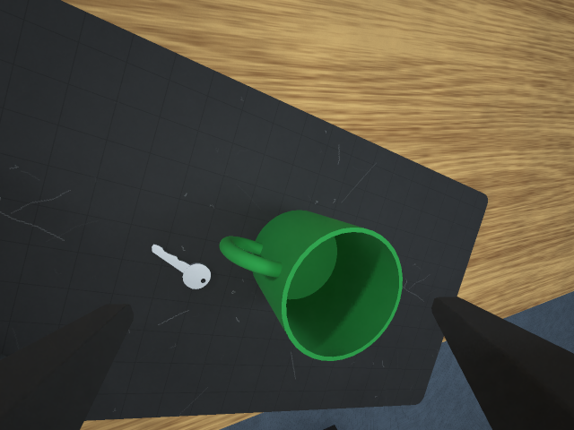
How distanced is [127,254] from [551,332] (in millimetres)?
2854

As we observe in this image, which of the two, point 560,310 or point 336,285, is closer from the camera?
point 336,285

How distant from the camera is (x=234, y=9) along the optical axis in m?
0.195

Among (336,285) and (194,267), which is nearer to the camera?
(194,267)

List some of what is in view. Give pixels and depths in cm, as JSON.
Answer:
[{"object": "key", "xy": [187, 270], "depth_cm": 20.7}, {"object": "mug", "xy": [326, 284], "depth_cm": 25.2}]

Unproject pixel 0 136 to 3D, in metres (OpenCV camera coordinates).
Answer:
(-0.183, -0.050, 0.159)

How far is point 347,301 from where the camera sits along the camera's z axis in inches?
8.53

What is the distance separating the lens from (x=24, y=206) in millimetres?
168

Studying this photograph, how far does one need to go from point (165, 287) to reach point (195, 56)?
0.184 metres

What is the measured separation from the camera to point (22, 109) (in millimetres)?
161

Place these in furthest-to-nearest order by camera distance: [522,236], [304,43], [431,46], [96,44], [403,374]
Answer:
[522,236] > [403,374] > [431,46] > [304,43] > [96,44]

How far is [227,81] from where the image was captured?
0.199 m

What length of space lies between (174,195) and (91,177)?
55 millimetres

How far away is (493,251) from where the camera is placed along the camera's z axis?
0.348m

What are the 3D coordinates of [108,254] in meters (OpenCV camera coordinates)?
(-0.135, 0.030, 0.189)

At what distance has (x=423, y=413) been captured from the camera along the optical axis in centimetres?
150.4

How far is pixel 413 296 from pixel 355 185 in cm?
16.5

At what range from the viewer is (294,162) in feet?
0.750
